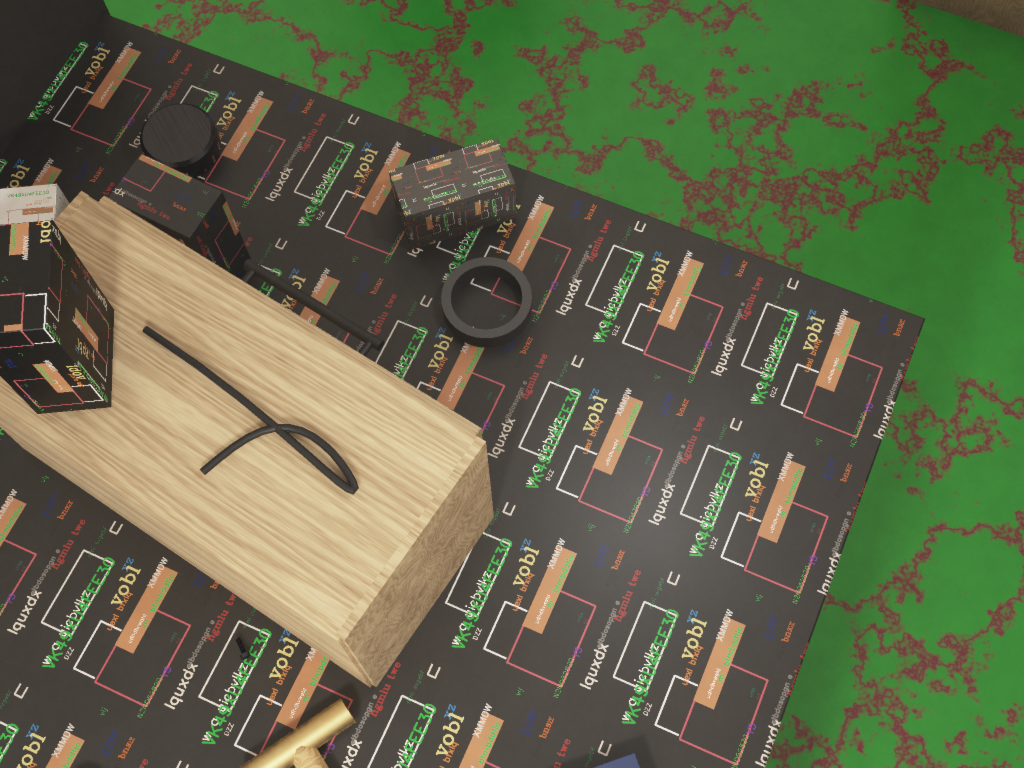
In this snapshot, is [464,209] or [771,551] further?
[464,209]

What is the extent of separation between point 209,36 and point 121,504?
1.452m

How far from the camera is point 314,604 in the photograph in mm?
1046

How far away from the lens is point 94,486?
3.939ft

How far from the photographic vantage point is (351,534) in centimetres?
106.9

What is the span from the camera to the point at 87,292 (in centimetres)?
107.8

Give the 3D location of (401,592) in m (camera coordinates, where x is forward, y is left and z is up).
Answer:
(1.119, 0.096, -0.181)

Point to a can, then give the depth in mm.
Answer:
(181, 139), 1440 mm

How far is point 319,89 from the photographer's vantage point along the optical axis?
2.358m

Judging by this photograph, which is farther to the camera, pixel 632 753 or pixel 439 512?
pixel 632 753

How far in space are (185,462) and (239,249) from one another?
34.3 centimetres

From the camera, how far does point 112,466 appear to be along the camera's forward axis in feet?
3.594

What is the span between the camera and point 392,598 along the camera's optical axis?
3.616ft

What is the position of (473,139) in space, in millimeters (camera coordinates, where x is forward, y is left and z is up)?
(2310, 69, 437)

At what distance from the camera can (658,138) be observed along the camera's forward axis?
2304 millimetres

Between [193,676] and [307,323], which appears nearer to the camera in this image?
[307,323]

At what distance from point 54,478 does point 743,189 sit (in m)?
1.353

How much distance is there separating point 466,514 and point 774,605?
323 mm
